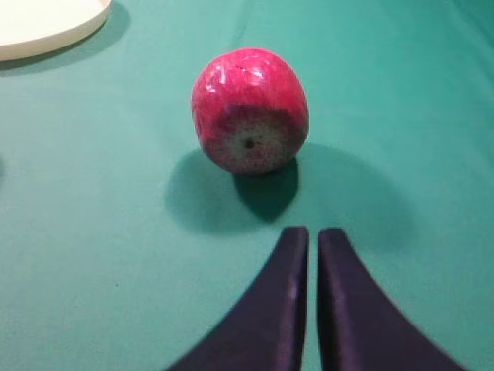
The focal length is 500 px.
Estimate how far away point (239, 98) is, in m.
0.30
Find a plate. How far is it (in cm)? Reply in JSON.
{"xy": [45, 9], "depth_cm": 52.9}
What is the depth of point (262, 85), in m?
0.30
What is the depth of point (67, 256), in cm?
28.8
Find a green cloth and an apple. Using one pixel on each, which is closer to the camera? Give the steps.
Green cloth: pixel (464, 153), depth: about 37.2 cm
Apple: pixel (249, 104), depth: about 29.7 cm
Depths: 29.7 < 37.2
Closer to the camera: apple
